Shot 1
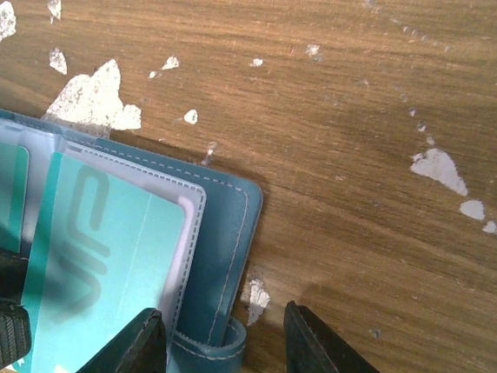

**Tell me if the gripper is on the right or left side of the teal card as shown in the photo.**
Right

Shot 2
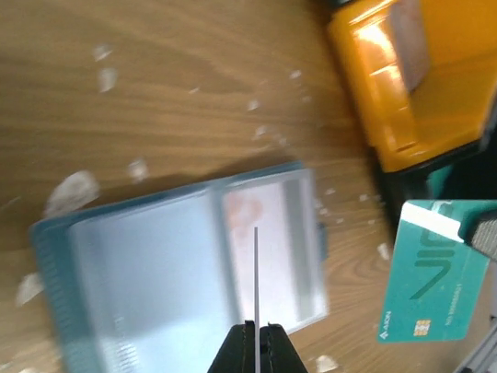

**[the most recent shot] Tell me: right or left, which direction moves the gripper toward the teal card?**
Right

